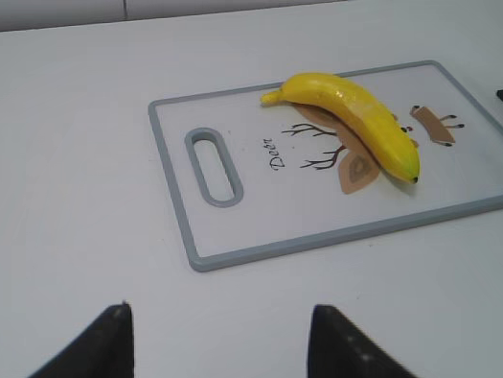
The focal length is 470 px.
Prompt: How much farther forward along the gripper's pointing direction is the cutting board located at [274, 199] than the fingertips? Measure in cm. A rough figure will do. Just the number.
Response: 32

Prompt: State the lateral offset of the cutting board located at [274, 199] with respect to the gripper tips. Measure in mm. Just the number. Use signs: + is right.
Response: 54

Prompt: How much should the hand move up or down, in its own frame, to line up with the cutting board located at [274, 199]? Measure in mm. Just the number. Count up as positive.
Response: -66

